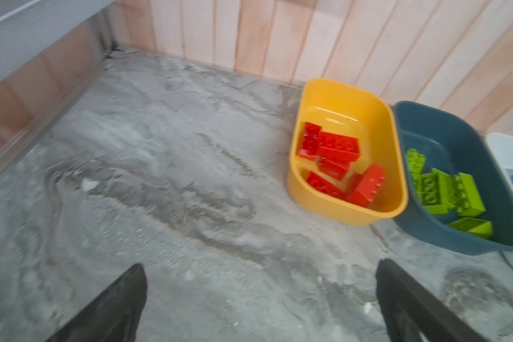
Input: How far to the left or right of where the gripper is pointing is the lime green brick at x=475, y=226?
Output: 12.2 in to the right
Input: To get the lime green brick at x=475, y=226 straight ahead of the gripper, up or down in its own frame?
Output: down
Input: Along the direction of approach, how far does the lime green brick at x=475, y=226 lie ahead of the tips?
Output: approximately 7.3 in
